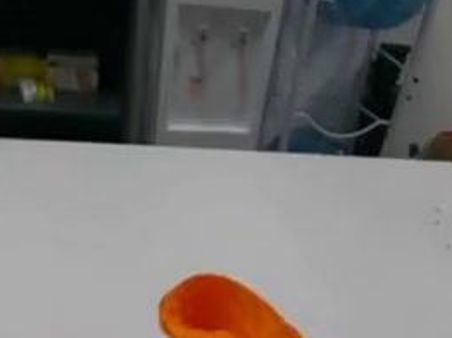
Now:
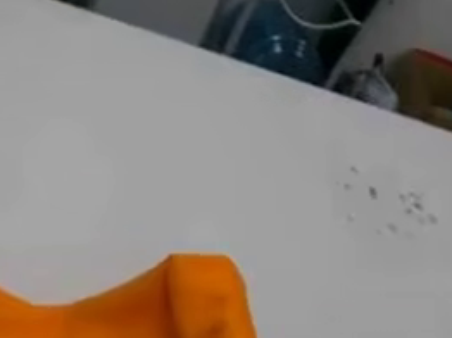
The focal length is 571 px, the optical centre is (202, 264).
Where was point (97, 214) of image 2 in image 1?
hidden
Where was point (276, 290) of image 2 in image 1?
[408, 310]
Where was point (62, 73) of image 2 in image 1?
[174, 192]
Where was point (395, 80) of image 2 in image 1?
hidden
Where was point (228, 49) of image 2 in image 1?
hidden
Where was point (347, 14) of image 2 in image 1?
[373, 117]
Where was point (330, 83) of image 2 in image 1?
hidden
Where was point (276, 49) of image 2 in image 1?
hidden
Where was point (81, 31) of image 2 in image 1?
[178, 162]
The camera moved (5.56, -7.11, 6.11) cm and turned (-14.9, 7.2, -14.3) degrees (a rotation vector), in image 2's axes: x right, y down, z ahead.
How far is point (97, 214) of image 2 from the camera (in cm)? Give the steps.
Match in image 1: hidden, so can't triangulate
Depth by eye ≈ 40.0 cm
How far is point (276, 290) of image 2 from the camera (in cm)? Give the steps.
Match in image 1: (408, 310)
Lens distortion: small
Corrected for the turn = (408, 310) rotated by (14.9, -7.2, 14.3) degrees = (332, 202)
Disparity in y = 202 - 290 = -88 px
Pixels from centre = 202 - 264 = -62 px
Depth = (focal length × move down - pixels from centre × move ahead) / disparity = (571 × (-7.11) - (-62) × 6.11) / (-88) = (-4059.81 - (-378.82)) / (-88) = -3680.99 / (-88) = 41.8 cm
